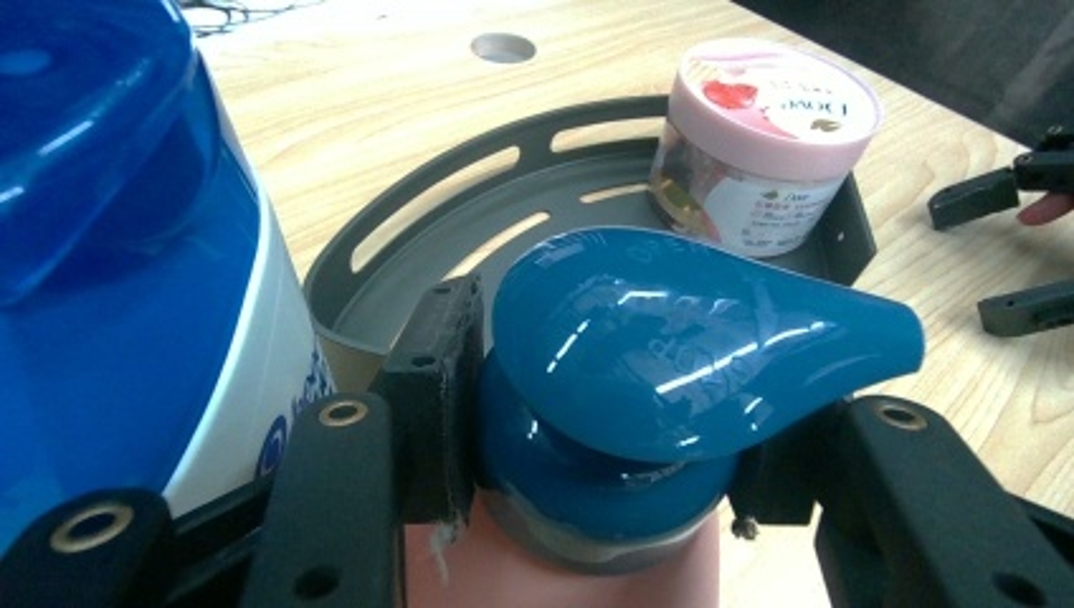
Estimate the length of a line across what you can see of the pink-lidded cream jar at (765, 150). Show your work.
Real span ≈ 8.3 cm
Edge pixels: (670, 119), (843, 176)
Span in the image = √((843 − 670)² + (176 − 119)²) = 182 px
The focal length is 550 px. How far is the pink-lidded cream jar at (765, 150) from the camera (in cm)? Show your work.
Distance = focal length × real span ÷ span in the image = 550 × 8.3 ÷ 182 = 25.1 cm
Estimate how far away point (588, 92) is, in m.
0.383
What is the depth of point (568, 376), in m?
0.067
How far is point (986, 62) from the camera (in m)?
1.002
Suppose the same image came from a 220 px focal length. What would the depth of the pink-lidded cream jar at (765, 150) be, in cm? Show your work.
Distance = focal length × real span ÷ span in the image = 220 × 8.3 ÷ 182 = 10.0 cm
